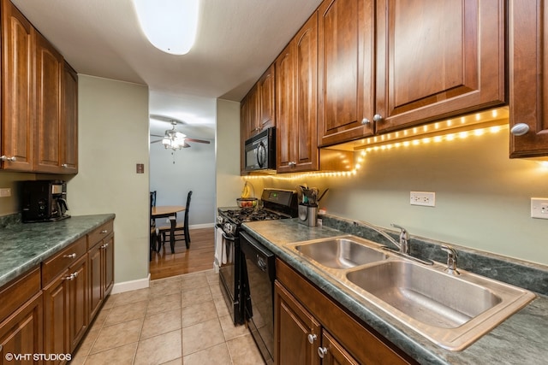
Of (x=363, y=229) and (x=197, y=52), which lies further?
(x=197, y=52)

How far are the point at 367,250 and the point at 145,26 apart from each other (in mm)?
2027

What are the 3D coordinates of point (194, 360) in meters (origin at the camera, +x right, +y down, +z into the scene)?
(-0.57, 1.29, 1.54)

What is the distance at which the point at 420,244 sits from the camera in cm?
112

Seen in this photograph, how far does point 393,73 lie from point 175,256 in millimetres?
3810

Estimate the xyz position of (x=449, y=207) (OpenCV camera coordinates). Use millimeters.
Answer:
(881, 124, 1064)

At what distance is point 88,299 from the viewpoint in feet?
5.72

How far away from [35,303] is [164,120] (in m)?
3.46

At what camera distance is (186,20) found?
1354 millimetres

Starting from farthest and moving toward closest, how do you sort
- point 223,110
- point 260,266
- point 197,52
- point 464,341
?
point 223,110 > point 197,52 > point 260,266 > point 464,341

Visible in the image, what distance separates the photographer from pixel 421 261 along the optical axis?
1054mm

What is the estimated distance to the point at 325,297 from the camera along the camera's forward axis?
0.88 metres

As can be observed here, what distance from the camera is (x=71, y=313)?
1.46m

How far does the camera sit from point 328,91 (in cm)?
134

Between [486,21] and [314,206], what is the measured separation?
1.35 metres

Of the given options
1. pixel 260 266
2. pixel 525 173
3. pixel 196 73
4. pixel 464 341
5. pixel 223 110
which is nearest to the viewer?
pixel 464 341

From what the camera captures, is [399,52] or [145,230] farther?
[145,230]

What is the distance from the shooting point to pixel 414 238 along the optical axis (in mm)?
1154

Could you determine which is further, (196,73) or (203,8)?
(196,73)

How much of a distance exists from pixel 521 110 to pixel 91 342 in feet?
9.33

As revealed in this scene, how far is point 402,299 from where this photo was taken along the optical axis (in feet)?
3.33

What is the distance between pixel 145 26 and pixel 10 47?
0.85m

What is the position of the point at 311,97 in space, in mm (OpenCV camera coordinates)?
(263, -599, 1503)
